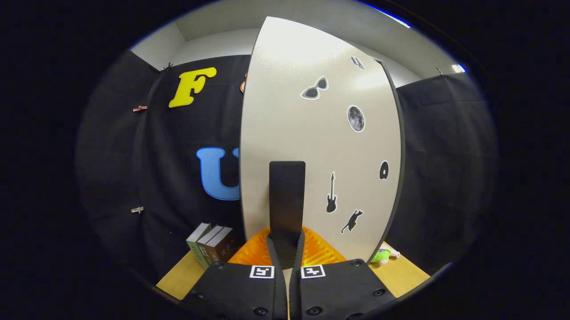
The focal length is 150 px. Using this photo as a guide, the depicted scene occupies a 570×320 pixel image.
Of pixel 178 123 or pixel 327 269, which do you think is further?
pixel 178 123

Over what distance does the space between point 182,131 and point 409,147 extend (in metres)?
1.46

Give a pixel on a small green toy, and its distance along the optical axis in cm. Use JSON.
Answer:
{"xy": [382, 255], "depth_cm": 43.7}

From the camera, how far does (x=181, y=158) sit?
590mm

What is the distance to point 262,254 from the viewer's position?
91mm

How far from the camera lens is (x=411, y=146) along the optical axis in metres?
0.80

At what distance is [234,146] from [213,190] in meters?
0.27

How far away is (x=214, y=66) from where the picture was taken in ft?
1.85

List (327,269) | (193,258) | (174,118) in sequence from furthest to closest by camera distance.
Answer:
(174,118) > (193,258) > (327,269)

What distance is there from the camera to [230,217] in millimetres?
658

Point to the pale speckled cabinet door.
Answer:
(320, 146)

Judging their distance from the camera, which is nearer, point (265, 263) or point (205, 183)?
point (265, 263)

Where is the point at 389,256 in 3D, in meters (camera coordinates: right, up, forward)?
(0.491, -0.507, 0.443)

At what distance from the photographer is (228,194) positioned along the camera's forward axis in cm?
64.9

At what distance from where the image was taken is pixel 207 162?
0.62 meters

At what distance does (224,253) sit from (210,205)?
31.8 cm

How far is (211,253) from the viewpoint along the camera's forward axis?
0.35 meters

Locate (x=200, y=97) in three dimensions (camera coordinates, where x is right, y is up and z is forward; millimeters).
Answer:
(-458, 406, 575)
